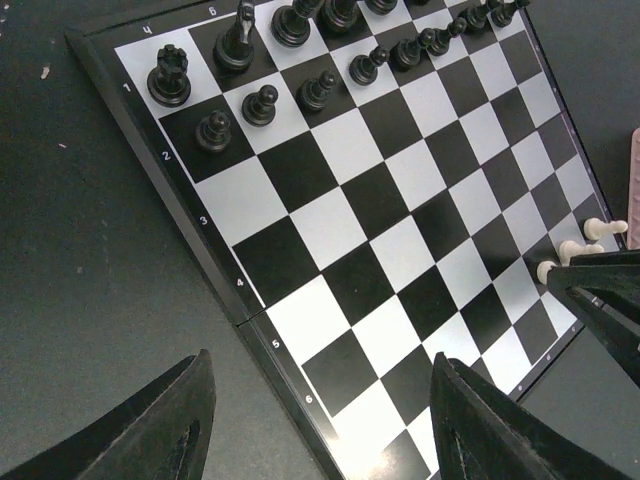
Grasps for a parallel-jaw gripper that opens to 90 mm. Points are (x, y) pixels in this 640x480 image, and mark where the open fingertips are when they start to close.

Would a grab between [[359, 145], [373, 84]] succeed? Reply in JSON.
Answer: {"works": false, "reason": "misses"}

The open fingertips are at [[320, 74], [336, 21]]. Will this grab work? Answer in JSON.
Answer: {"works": false, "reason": "misses"}

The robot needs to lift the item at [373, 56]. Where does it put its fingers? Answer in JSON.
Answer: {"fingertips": [[357, 94], [373, 46]]}

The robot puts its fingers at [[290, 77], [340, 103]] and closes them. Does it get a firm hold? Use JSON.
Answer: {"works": true}

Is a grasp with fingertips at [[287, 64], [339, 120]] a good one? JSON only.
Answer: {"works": true}

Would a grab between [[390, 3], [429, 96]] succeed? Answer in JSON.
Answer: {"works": true}

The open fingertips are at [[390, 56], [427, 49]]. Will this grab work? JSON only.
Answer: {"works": true}

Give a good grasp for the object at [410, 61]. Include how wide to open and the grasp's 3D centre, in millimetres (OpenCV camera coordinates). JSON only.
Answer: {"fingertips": [[387, 49], [431, 55]], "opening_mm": 31, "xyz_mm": [50, -106, 218]}

